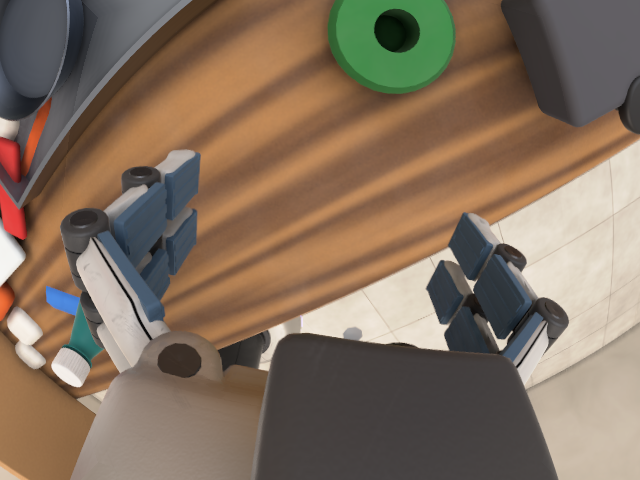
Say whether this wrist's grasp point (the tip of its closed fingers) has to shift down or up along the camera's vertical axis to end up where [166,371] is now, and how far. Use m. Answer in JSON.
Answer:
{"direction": "down", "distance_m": 0.028}

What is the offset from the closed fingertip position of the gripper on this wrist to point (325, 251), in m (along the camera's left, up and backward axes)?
(-0.002, -0.016, -0.142)

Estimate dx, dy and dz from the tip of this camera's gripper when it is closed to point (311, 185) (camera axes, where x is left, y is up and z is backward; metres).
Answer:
(0.009, 0.037, -0.108)

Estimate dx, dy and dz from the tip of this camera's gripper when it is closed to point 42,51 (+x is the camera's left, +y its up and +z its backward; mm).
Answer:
(240, 155, -27)

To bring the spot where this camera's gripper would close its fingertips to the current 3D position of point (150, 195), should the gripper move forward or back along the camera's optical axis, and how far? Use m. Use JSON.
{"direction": "back", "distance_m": 0.056}

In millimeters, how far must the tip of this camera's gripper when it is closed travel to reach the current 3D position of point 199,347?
102

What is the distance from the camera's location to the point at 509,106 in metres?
0.216

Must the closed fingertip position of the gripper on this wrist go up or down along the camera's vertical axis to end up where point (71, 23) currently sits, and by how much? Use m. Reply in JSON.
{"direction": "up", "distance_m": 0.148}

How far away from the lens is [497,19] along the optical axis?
180 millimetres

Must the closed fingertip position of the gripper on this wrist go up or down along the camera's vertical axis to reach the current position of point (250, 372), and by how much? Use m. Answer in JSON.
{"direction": "down", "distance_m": 0.030}

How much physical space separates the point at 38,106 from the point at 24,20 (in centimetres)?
9.7

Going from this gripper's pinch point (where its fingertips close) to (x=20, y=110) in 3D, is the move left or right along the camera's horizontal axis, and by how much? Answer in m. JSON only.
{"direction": "left", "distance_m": 0.264}

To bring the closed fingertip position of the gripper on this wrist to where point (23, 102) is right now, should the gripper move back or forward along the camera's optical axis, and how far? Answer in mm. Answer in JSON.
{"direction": "forward", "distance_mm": 42}

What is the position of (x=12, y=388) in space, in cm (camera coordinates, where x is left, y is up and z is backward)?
(57.8, -27.9, -37.8)

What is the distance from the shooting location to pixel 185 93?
21.8 cm

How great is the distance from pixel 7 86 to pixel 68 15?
0.412ft

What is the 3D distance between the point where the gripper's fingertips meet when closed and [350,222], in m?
0.128

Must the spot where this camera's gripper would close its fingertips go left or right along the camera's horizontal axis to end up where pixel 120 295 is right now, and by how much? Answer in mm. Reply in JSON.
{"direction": "left", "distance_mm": 45}

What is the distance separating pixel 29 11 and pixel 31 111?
0.322 feet

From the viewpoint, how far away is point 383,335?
57.19 inches
